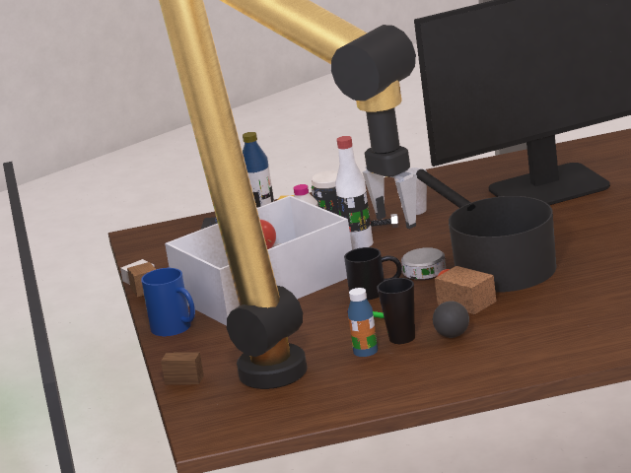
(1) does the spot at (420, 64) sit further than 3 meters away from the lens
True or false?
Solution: true
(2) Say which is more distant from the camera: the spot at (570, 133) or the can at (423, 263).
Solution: the spot at (570, 133)
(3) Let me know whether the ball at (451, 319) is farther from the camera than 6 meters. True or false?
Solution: false
